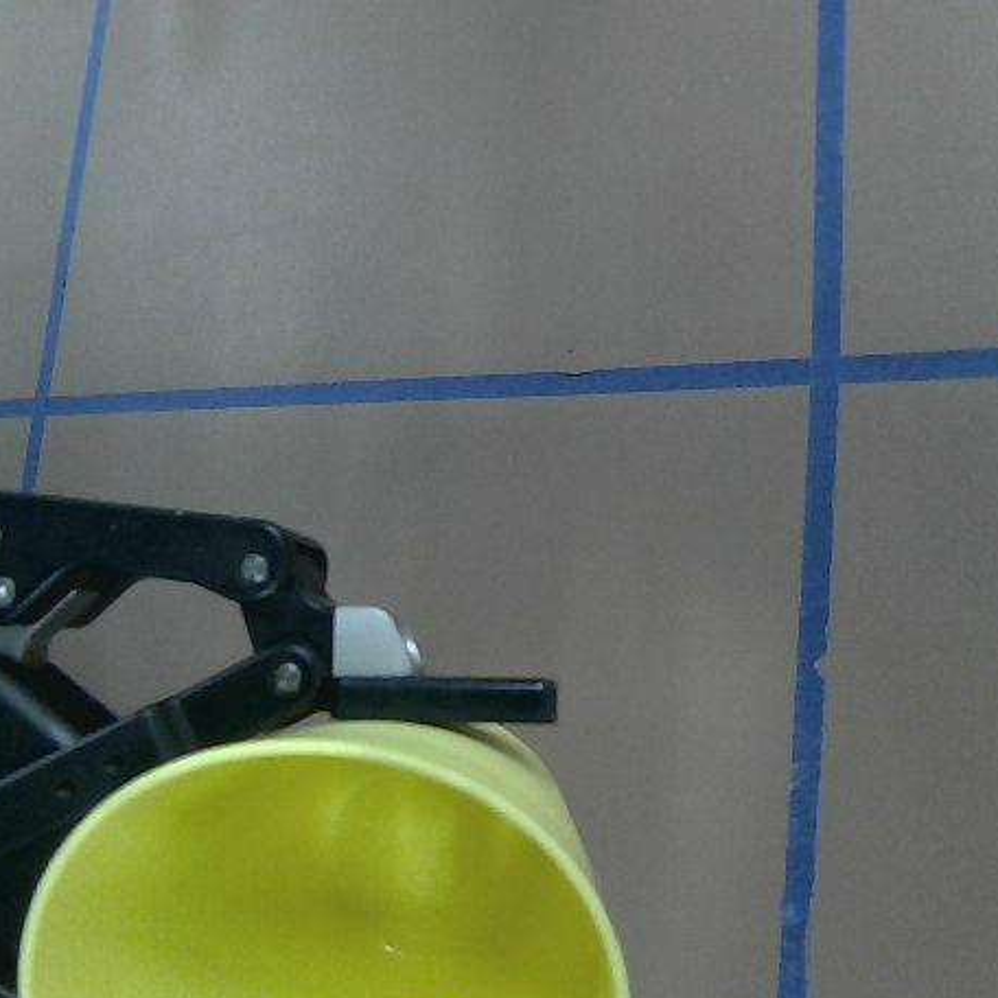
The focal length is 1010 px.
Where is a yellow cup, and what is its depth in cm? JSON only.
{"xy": [294, 891], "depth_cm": 18.9}
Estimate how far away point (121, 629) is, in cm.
48.4
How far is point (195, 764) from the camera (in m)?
0.147
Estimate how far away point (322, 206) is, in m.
0.472
